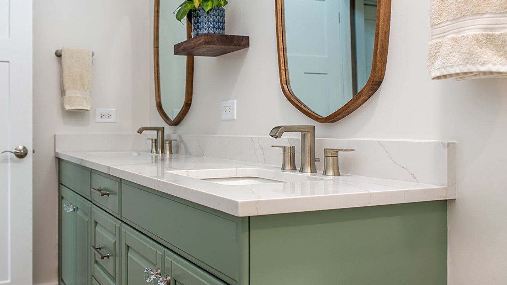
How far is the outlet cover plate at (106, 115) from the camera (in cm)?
284.6
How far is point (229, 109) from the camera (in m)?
2.03
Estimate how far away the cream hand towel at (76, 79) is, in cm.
264.3
